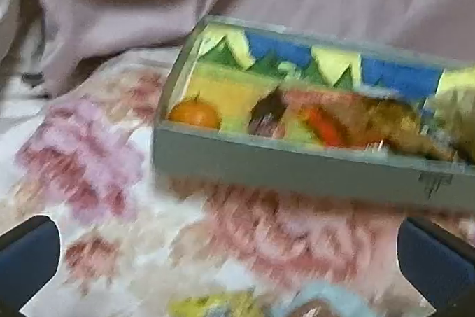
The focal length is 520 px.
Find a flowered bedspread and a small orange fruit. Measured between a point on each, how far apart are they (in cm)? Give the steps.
Flowered bedspread: pixel (146, 242), depth: about 36.4 cm
Small orange fruit: pixel (189, 109), depth: about 35.8 cm
Difference across the image: about 10.1 cm
Depth difference = 36.4 - 35.8 = 0.6 cm
Distance = sqrt(difference across the image^2 + depth difference^2) = sqrt(10.1^2 + 0.6^2) = 10.1 cm
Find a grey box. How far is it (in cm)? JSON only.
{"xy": [181, 150], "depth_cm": 32.2}
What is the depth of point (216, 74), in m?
0.494
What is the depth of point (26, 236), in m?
0.119
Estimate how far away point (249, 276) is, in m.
0.349
